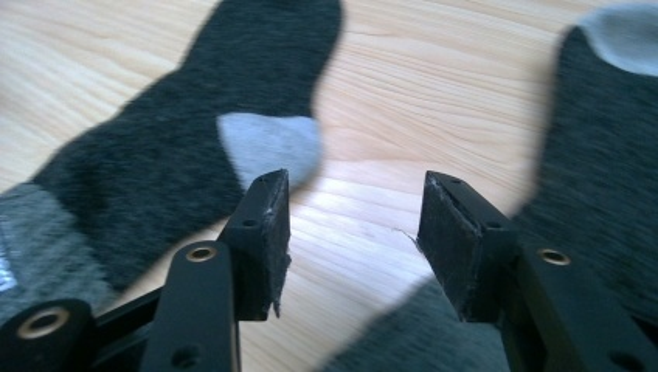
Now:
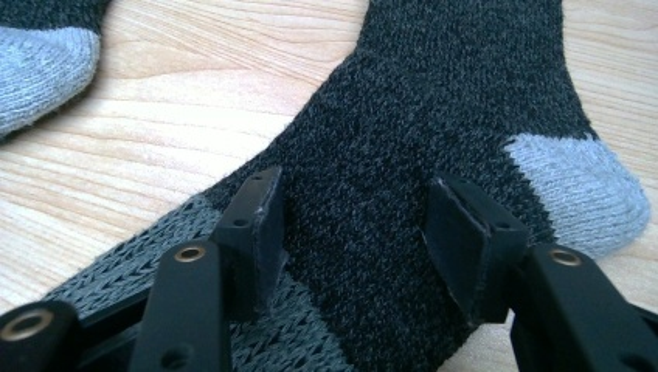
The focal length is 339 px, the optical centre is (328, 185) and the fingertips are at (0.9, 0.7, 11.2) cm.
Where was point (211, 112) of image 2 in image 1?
[413, 198]
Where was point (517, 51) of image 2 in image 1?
out of view
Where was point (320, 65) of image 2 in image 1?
[500, 166]
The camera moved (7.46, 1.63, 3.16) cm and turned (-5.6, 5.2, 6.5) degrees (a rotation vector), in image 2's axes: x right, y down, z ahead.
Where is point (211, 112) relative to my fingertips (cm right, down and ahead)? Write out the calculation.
Match in image 1: (413, 198)
Lens distortion: small
Without the rotation = (413, 198) rotated by (5.6, -5.2, -6.5) degrees = (380, 157)
Disparity in x = 380 − 211 = 169 px
Pixels from centre = 380 − 328 = 52 px
Depth = (focal length × move right − pixels from centre × move ahead) / disparity = (339 × 7.46 − 52 × 3.16) / 169 = (2528.94 − 164.32) / 169 = 2364.62 / 169 = 14.0 cm
Right of the camera = (x − centre x) × depth / focal length = (211 − 328) × 14.0 / 339 = -4.8 cm
Down from the camera = (y − centre y) × depth / focal length = (112 − 185) × 14.0 / 339 = -3.0 cm
From the fingertips = (right, down, depth) − fingertips = (-4.8, -3.0, 14.0) − (0.9, 0.7, 11.2) = (-5.7, -3.7, 2.8) cm
Would closing now pinch that exact spot? no
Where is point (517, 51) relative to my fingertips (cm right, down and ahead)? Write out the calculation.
Match in image 1: out of view, so can't triangulate
Depth by eye ≈ 13.2 cm
Right of the camera ≈ 7.5 cm
Down from the camera ≈ -5.3 cm
From the fingertips = (right, down, depth) − fingertips = (7.5, -5.3, 13.2) − (0.9, 0.7, 11.2) = (6.6, -6.0, 2.0) cm
Would closing now pinch that exact spot? no
